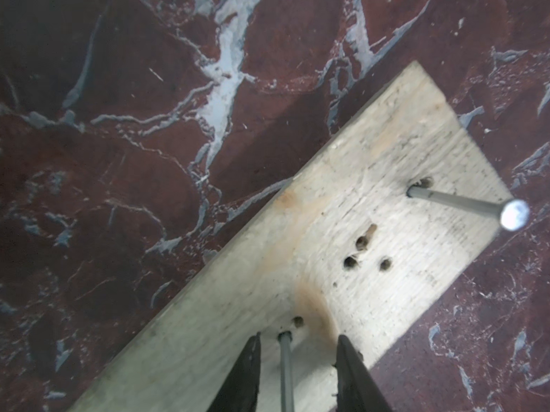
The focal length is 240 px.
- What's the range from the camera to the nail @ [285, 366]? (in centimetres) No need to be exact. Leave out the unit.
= 9
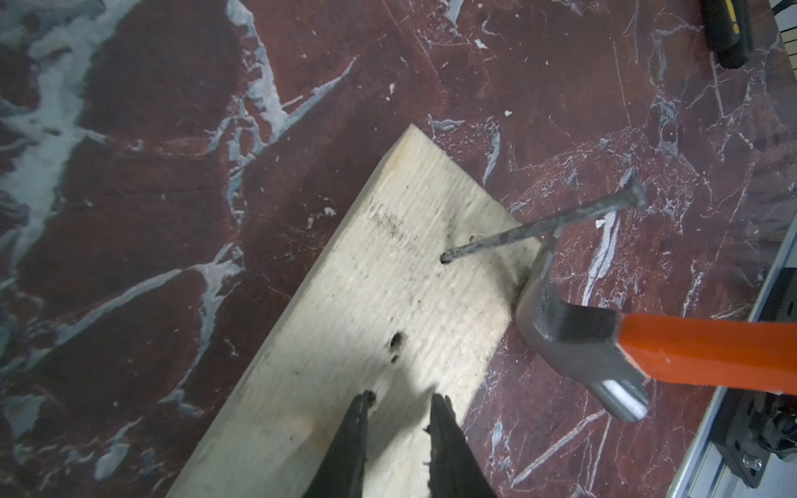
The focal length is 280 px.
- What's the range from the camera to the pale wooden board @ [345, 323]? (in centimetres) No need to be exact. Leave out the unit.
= 10
